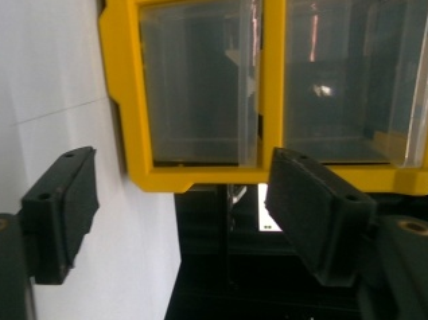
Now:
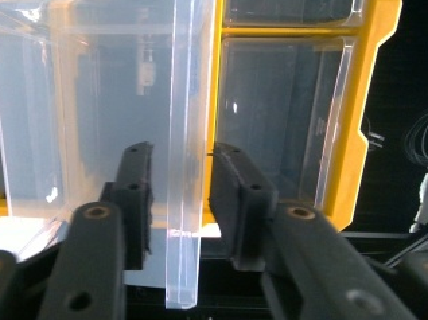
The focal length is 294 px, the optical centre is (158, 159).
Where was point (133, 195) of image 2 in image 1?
on the gripper
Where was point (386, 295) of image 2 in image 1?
on the gripper
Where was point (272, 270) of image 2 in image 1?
on the gripper
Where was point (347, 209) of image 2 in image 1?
out of view
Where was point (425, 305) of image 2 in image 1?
on the gripper
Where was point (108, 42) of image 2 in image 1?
out of view
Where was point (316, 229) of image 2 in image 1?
on the gripper
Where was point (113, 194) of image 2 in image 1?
on the gripper
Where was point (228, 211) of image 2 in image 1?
on the gripper
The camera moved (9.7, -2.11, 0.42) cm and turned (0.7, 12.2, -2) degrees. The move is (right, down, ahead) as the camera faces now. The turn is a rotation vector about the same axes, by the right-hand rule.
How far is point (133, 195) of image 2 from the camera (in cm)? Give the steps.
Same point in image 1: it moves with the camera, so can't triangulate
Estimated depth: about 7.6 cm
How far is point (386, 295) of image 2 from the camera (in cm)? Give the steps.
Same point in image 1: it moves with the camera, so can't triangulate
Estimated depth: about 4.8 cm
